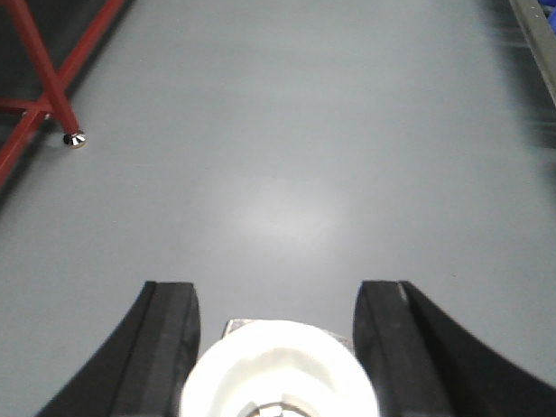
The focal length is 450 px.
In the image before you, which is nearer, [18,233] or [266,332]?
[266,332]

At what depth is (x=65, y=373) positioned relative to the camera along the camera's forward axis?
3.606ft

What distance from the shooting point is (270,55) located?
1968 millimetres

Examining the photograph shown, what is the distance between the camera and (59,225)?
1.390 m

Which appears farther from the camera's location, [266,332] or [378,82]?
[378,82]

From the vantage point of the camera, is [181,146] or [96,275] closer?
[96,275]

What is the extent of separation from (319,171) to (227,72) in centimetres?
66.7

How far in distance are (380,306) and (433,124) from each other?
1753mm

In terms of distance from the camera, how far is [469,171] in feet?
5.206

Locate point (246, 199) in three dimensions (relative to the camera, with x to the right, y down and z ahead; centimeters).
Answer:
(-10.4, -2.9, 148.7)

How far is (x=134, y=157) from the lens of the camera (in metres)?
1.578

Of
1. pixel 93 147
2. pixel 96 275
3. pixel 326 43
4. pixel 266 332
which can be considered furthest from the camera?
pixel 326 43

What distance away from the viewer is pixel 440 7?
223.2 cm

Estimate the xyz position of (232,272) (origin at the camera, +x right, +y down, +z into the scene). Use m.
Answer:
(-0.133, 0.185, 1.307)

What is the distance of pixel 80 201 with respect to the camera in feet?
4.751

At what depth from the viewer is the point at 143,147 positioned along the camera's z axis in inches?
63.42

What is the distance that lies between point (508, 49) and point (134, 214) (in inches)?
70.48

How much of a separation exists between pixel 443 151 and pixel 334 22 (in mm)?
903

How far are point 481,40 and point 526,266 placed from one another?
121.8 centimetres

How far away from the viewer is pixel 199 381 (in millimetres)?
104

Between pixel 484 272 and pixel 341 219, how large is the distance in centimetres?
44.4

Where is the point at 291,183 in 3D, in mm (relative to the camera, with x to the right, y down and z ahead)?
(45, -86, 1536)

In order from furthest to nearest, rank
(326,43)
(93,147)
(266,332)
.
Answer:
(326,43)
(93,147)
(266,332)
